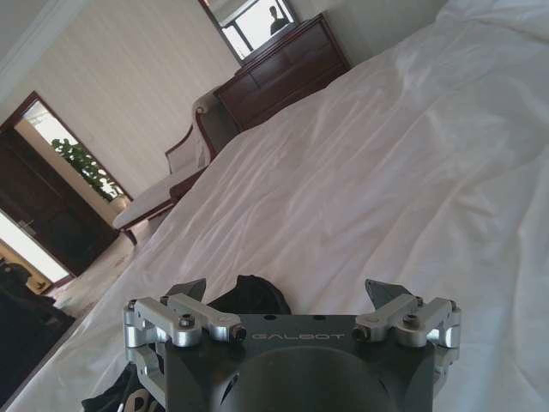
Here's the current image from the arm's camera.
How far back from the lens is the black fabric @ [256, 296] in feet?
1.5 feet
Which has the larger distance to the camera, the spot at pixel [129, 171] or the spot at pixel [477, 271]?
The spot at pixel [129, 171]
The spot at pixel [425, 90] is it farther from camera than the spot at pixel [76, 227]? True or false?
False
